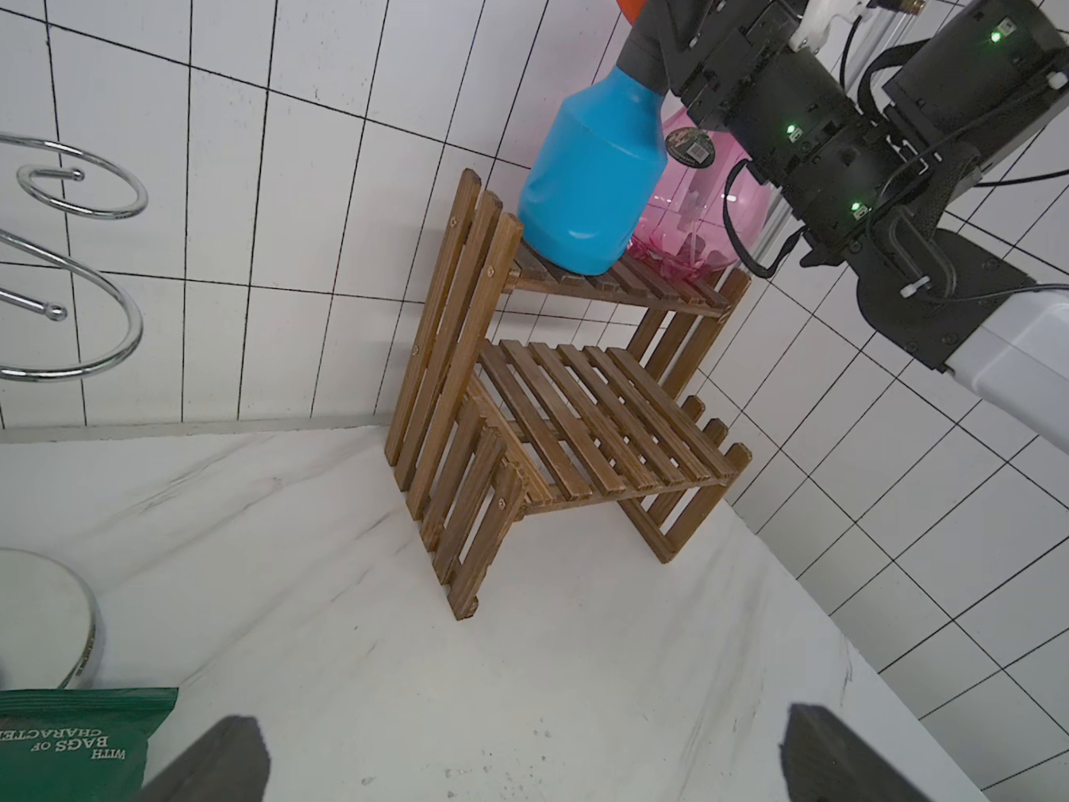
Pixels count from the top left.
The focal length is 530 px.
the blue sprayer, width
It's about 8.8 centimetres across.
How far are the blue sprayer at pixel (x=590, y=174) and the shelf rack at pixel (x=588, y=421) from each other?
Around 20.5 centimetres, point to point.
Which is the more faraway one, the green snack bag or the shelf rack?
The shelf rack lies farther out.
